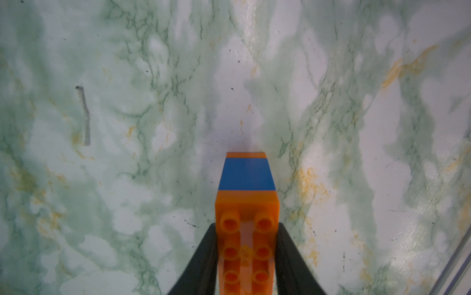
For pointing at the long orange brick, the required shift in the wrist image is up.
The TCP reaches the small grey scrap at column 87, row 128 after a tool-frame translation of 0.114 meters left, 0.040 meters up and 0.048 meters forward.
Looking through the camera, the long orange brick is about 0.076 meters away.
